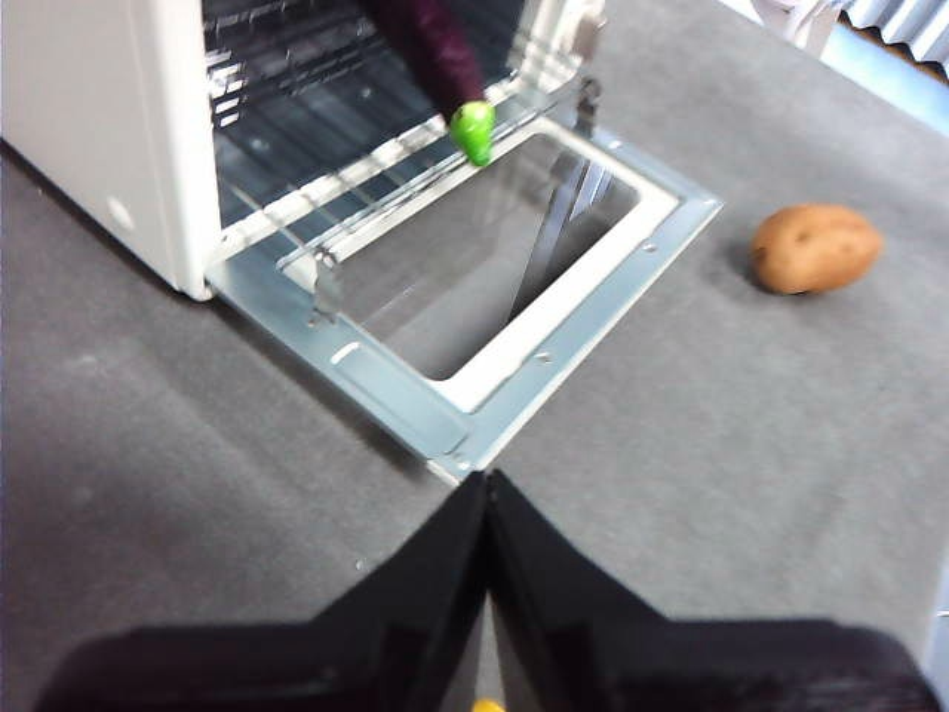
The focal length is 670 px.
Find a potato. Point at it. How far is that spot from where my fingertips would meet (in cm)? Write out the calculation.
Where the fingertips would meet: at (491, 518), depth ≈ 12.3 cm
Potato: at (811, 245), depth ≈ 45.1 cm
Ahead = object depth − fingertip depth = 45.1 − 12.3 = 32.8 cm
Right of the fingertips ≈ 21.6 cm
Down from the fingertips ≈ -10.4 cm
Distance = √(ahead² + right² + down²) = √(32.8² + 21.6² + (-10.4)²) = 40.6 cm
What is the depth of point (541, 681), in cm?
7.5
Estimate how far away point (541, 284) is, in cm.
43.2
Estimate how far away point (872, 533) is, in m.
0.384
